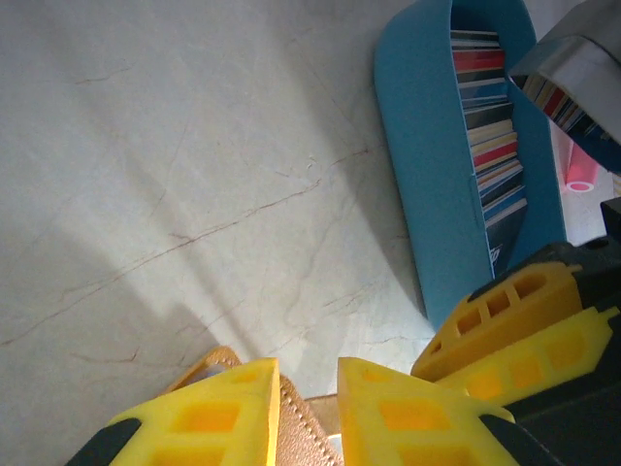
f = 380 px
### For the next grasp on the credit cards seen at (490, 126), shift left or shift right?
right

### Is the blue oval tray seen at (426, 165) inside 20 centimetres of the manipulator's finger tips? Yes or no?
yes

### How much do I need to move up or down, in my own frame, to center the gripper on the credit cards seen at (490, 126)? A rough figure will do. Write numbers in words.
three centimetres up

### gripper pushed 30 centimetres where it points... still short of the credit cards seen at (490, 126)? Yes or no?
no

